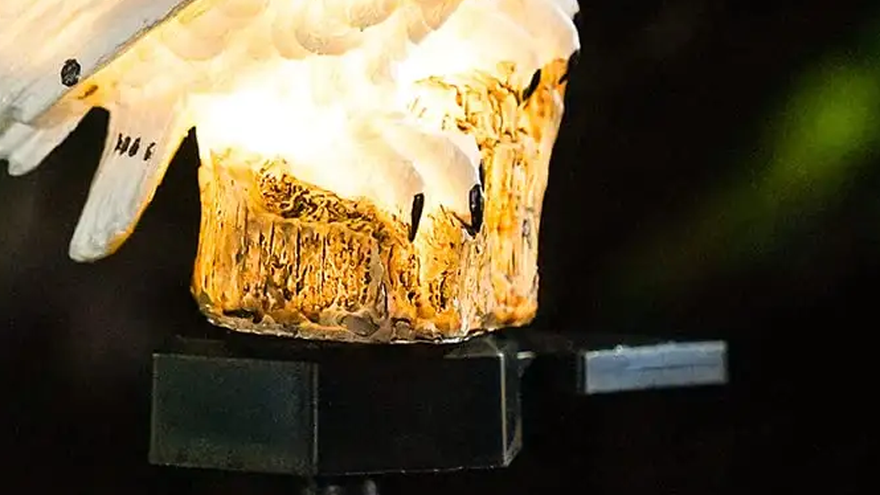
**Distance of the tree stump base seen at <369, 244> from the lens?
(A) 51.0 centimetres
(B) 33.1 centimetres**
(A) 51.0 centimetres

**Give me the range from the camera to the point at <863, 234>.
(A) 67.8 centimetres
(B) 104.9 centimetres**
(A) 67.8 centimetres

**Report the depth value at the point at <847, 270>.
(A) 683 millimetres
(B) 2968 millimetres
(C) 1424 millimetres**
(A) 683 millimetres

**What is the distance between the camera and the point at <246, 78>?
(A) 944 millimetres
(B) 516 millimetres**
(B) 516 millimetres

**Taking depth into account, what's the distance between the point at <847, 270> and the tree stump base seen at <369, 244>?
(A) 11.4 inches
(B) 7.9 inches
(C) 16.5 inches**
(B) 7.9 inches

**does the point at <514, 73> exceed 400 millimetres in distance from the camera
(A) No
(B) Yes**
(B) Yes

